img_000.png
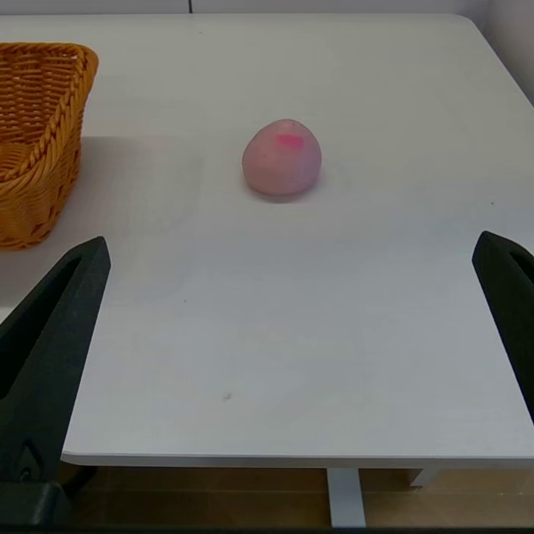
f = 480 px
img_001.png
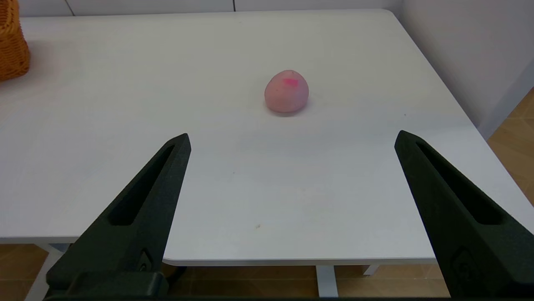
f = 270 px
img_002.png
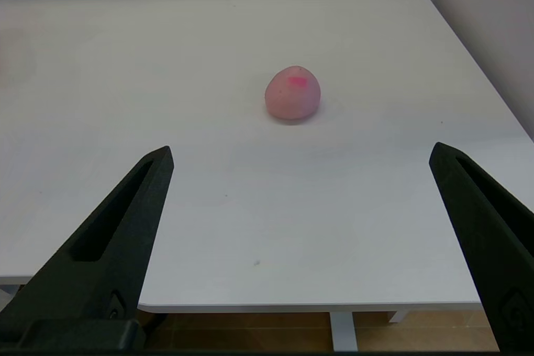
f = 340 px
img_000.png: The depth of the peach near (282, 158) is 0.359 metres.
